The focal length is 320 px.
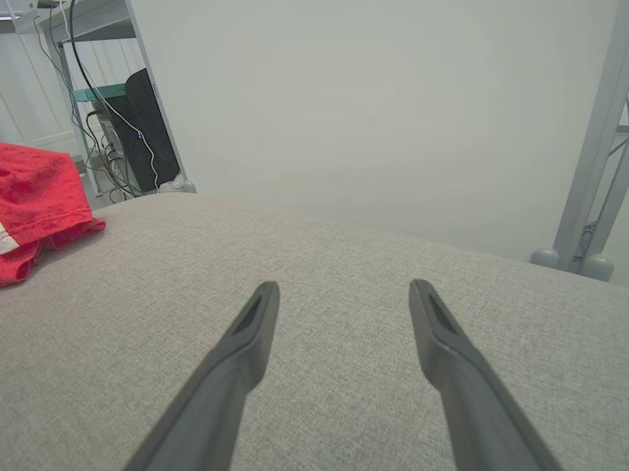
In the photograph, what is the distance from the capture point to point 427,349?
0.079 metres

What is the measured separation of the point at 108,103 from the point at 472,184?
5.644 ft

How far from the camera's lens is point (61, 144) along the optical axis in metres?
2.399

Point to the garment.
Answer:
(19, 189)

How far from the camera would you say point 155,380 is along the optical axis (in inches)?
7.15

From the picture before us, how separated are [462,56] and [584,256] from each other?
35.3 cm

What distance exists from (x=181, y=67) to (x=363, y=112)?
1.659 ft

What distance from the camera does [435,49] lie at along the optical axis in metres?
0.477

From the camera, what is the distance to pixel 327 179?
70.5 centimetres

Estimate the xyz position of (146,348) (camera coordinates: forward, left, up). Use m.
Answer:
(0.205, 0.105, -0.071)

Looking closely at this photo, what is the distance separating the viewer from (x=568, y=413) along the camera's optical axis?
0.131 metres

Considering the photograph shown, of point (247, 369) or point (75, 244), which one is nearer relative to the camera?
point (247, 369)

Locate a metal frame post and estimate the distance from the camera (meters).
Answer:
[608,131], 0.390 meters

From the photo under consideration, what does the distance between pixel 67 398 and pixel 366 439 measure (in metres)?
0.165

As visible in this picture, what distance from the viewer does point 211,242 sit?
34.1 centimetres

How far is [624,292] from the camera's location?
0.211 metres

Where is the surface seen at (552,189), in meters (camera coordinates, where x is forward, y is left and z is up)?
(0.451, -0.347, 0.069)

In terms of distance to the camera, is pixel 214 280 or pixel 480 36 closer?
pixel 214 280

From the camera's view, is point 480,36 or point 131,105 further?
point 131,105
